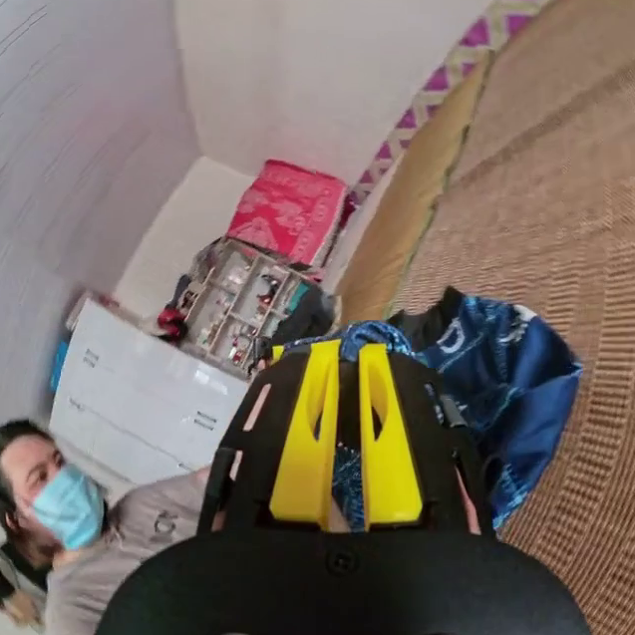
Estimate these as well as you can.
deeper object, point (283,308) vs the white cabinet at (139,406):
point (283,308)
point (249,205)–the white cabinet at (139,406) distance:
2.64 m
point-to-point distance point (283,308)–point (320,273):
0.67 m
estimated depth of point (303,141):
2.82 m
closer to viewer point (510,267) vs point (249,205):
point (510,267)
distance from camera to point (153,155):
2.98 m
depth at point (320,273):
3.33 m
